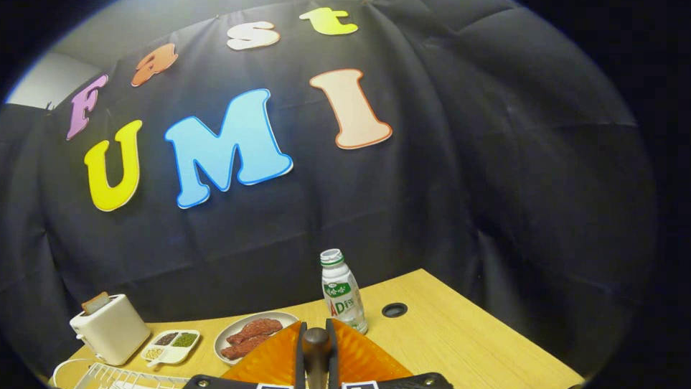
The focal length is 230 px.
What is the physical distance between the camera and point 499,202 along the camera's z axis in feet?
1.84

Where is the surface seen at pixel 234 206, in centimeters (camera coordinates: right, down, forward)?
(-28.7, 2.9, 56.6)

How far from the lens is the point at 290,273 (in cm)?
57.2

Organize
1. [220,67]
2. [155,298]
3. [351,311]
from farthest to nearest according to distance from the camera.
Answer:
[220,67] > [155,298] > [351,311]

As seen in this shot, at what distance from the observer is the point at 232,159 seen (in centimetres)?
57.6

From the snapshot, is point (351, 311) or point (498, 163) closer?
point (351, 311)

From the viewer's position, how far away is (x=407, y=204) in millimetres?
636

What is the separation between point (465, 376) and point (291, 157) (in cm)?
63.4

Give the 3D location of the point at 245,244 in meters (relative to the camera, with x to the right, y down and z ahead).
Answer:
(-0.262, 0.145, 0.561)

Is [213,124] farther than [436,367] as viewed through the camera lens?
Yes

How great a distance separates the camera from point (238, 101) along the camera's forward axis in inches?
23.14

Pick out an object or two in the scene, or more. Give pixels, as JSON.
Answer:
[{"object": "spoon", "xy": [316, 370]}]

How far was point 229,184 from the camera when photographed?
57.0 cm

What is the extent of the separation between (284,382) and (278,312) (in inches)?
18.76

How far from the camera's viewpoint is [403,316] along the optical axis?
393 mm

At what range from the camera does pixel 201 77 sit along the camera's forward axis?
22.75 inches

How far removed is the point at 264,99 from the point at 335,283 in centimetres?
58.1

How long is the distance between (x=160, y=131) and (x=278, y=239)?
54.8 centimetres
